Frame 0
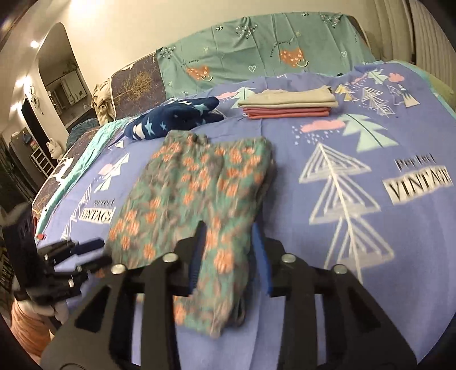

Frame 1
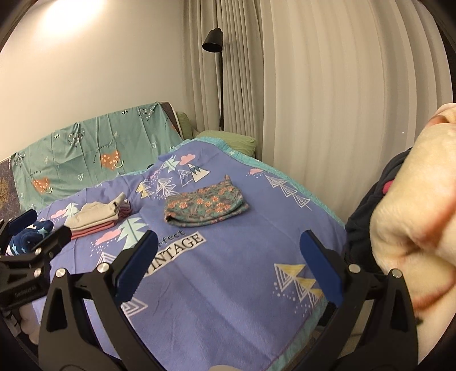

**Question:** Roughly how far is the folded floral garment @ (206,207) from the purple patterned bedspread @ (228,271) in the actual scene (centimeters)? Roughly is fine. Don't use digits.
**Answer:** eighteen centimetres

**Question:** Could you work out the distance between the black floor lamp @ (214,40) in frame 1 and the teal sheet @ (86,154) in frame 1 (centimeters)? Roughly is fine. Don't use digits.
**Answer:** one hundred eight centimetres

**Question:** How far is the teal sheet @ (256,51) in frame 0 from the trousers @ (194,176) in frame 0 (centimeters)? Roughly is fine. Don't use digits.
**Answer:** ninety-seven centimetres

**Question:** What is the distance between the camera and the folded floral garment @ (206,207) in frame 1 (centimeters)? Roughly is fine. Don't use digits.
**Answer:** forty-four centimetres

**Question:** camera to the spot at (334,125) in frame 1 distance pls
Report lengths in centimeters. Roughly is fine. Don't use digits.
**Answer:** seventy centimetres

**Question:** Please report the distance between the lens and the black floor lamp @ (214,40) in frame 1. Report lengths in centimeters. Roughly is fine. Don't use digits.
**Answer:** seventy-eight centimetres

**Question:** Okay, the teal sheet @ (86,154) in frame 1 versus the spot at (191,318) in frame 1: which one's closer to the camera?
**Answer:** the spot at (191,318) in frame 1

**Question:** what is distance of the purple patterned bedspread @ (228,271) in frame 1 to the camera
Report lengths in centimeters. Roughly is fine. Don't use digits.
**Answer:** thirty centimetres

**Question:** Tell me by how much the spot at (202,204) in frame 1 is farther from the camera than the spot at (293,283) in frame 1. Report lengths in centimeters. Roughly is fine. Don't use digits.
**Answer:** sixteen centimetres

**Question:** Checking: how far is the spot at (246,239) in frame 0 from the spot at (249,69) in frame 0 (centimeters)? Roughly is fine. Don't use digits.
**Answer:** one hundred one centimetres

